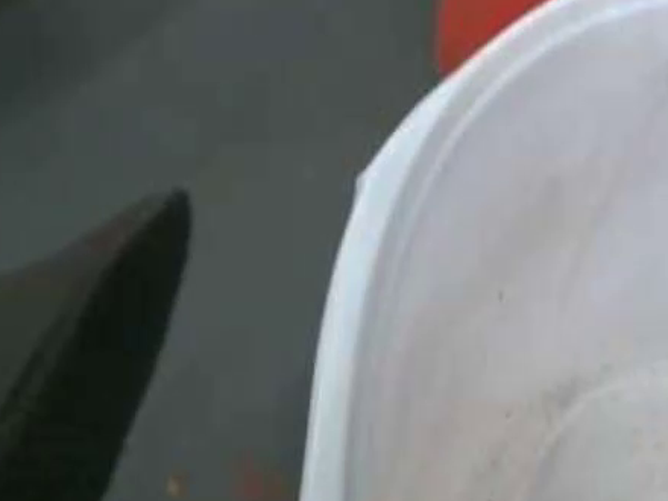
Q1. Is the distance from the camera to the surface at [231, 295] greater than the distance to the surface at [154, 70]?
A1. no

Q2. How far back from the surface at [75, 489] is the surface at [243, 110] along the optical axis? Give it in m. Use a full sentence.
A2. Relative to the surface at [75, 489], the surface at [243, 110] is further back by 0.16 meters.

Q3. What depth does the camera see the surface at [94, 254] at? Give it in m. Use a full sentence.
A3. The camera is separated from the surface at [94, 254] by 0.10 meters.

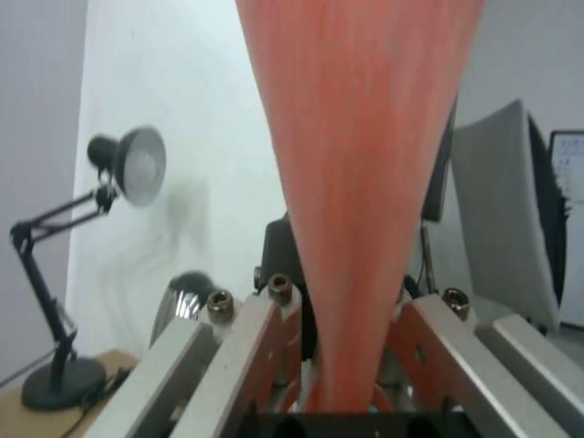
Q4. Is the distance from the camera to the surface at [200, 236] greater than the distance to the surface at [157, 163]?
A4. yes

Q5. What depth does the camera see the surface at [129, 295] at? Give it in m. Use a full sentence.
A5. The camera is separated from the surface at [129, 295] by 0.84 meters.

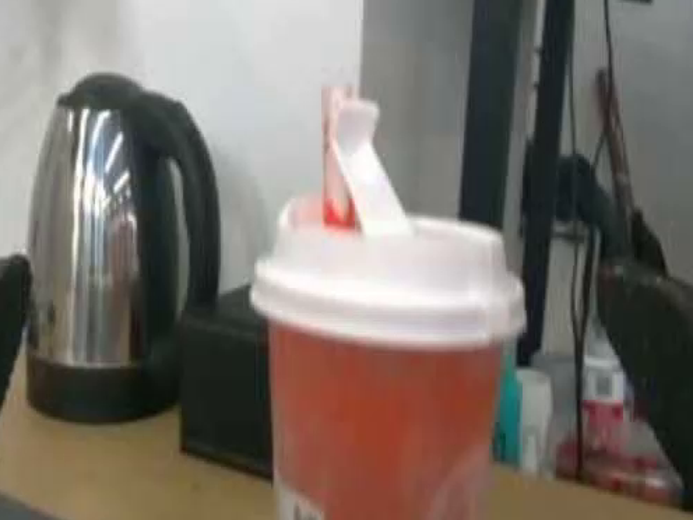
Q6. Is the distance from the camera to the cup seen at [382, 475] greater than the distance to the surface at [56, 73]?
A6. no

Q7. What depth does the camera see the surface at [211, 25] at? Give it in m. Use a full sentence.
A7. The camera is separated from the surface at [211, 25] by 0.67 meters.

